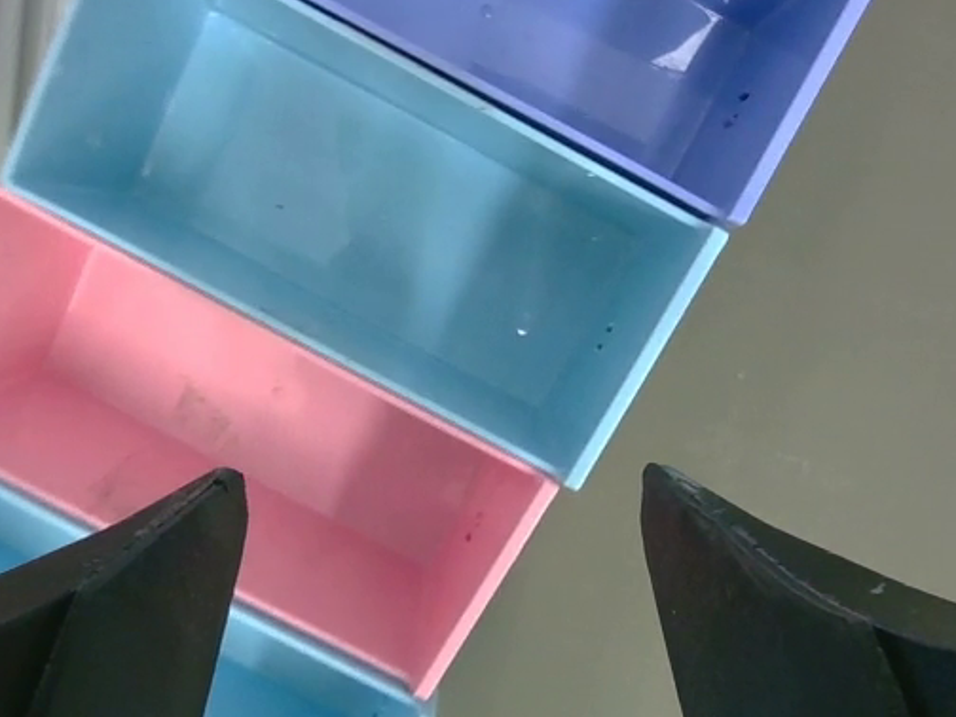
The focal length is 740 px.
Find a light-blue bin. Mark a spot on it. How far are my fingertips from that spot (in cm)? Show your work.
Where the fingertips would meet: pixel (439, 485), depth ≈ 14.9 cm
Light-blue bin: pixel (283, 162), depth ≈ 25.0 cm
Forward = object depth − fingertip depth = 25.0 − 14.9 = 10.1 cm
Right of the fingertips ≈ -5.2 cm
Down from the fingertips ≈ -9.6 cm
Total distance = √(forward² + right² + down²) = √(10.1² + (-5.2)² + (-9.6)²) = 14.9 cm
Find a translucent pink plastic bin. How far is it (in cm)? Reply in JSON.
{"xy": [76, 374], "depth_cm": 26.8}
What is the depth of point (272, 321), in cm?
19.2
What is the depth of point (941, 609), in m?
0.078
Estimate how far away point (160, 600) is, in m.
0.107
